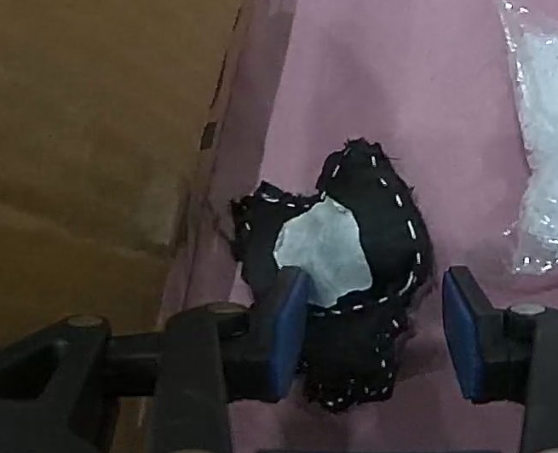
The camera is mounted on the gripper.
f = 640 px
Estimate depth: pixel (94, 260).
It's roughly 4.9 in from the lens.
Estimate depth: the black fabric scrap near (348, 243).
It's roughly 6.1 in from the lens.
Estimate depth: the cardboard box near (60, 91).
It's roughly 4.3 in from the lens.
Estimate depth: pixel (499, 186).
It's roughly 6.3 in from the lens.
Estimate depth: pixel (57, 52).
It's roughly 4.2 in from the lens.
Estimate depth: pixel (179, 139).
It's roughly 5.7 in from the lens.
